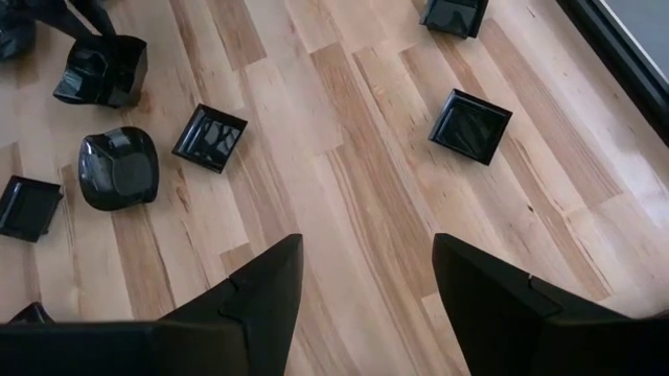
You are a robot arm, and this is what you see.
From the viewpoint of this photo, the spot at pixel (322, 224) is 13.2 inches away.
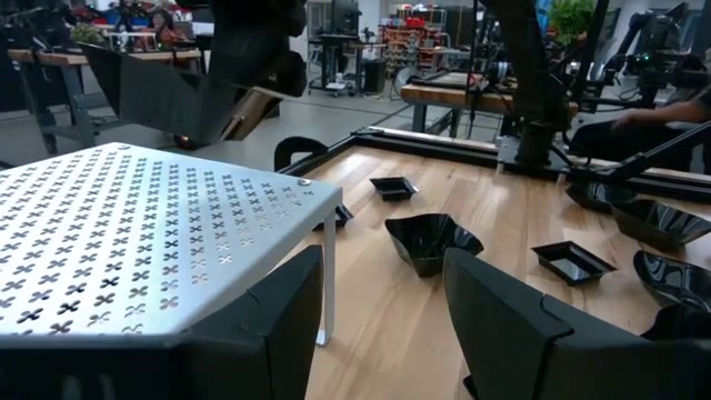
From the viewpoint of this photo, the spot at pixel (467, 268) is 3.6 inches away.
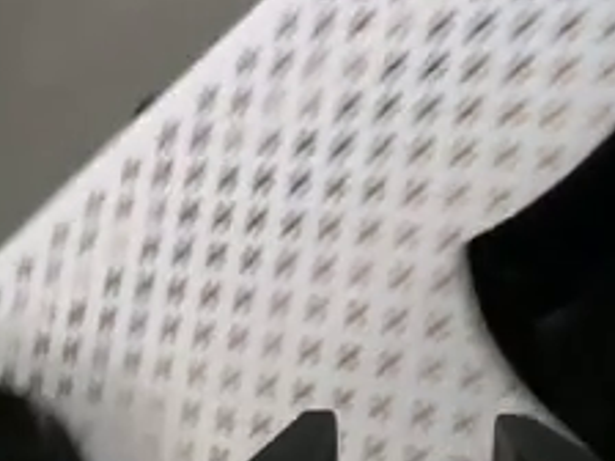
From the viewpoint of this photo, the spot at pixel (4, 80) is 66.8 inches away.
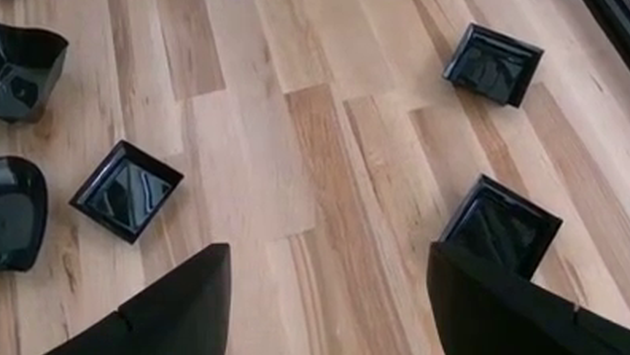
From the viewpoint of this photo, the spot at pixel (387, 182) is 15.3 inches away.
